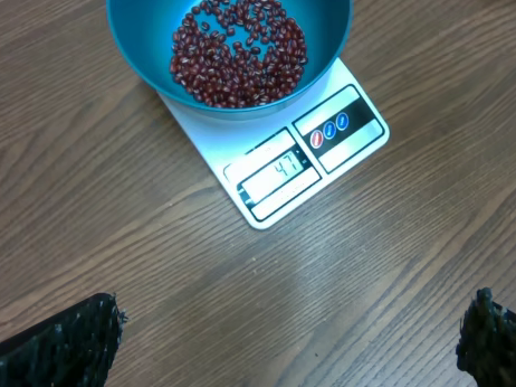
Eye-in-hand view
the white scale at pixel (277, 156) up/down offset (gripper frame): 4cm down
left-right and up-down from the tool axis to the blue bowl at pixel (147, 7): 11cm left / 7cm up
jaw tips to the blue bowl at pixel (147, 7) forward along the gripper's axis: 24cm
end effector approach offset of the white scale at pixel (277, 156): 22cm
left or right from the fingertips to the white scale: left
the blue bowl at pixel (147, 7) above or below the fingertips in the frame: above
